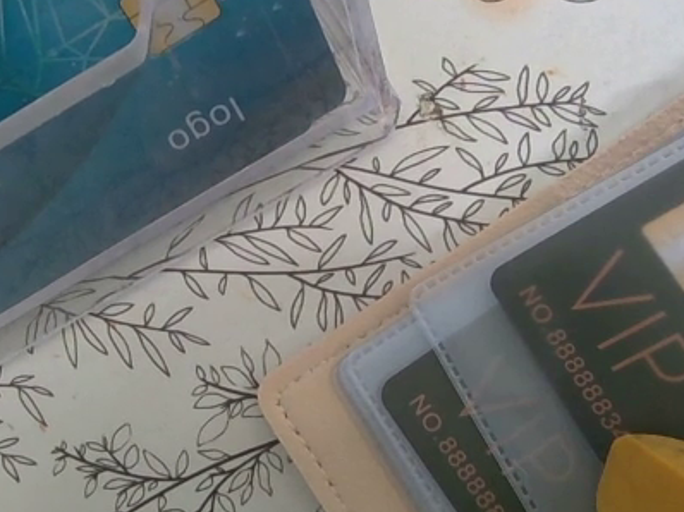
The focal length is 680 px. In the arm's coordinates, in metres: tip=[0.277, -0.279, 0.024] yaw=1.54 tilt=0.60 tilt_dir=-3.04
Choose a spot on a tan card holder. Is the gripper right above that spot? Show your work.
Tan card holder: at (358, 469)
Where the gripper would land: (283, 453)
Gap right in the picture ~ 0.012 m
Gap up in the picture ~ -0.003 m
Picture right, in the arm's axes = (cos(yaw), sin(yaw)) = (cos(1.54), sin(1.54)) = (0.031, 1.000)
Picture up, in the arm's axes = (-sin(yaw), cos(yaw)) = (-1.000, 0.031)
Move = gap right * picture right + gap up * picture up = 0.012 * (0.031, 1.000) + (-0.003) * (-1.000, 0.031) = (0.003, 0.012) m
Goal = tip + move = (0.277, -0.279) + (0.003, 0.012) = (0.280, -0.267) m
Distance to move = sqrt(0.003**2 + 0.012**2) = 0.012 m
Lined up (within 0.02 m)? 0.012 < 0.02, so yes
